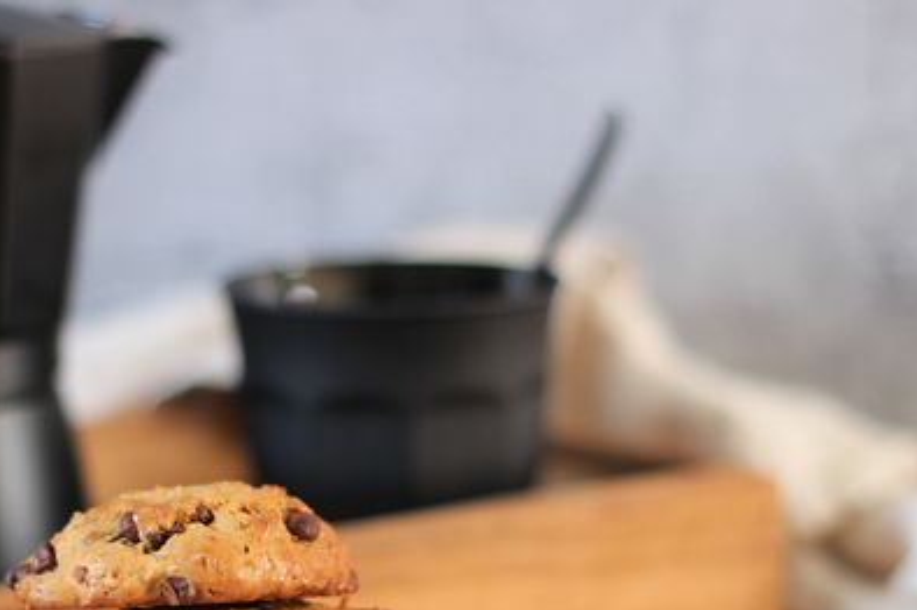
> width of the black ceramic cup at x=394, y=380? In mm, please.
77 mm
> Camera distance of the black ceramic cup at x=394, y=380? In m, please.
0.890 m
